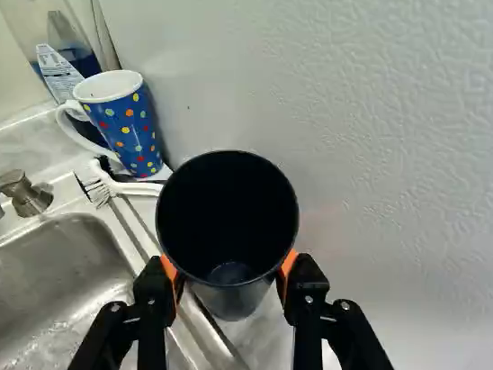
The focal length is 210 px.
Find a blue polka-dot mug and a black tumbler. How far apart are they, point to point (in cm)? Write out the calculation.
Blue polka-dot mug: pixel (112, 98), depth ≈ 26.1 cm
Black tumbler: pixel (228, 212), depth ≈ 16.2 cm
Difference in the image plane ≈ 19.7 cm
Depth difference = 26.1 - 16.2 = 9.9 cm
Total distance = √(difference in the image plane² + depth difference²) = √(19.7² + 9.9²) = 22.0 cm
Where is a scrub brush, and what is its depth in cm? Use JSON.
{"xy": [100, 185], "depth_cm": 31.6}
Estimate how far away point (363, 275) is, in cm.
15.7
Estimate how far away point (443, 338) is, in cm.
12.8
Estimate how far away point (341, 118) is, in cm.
11.1
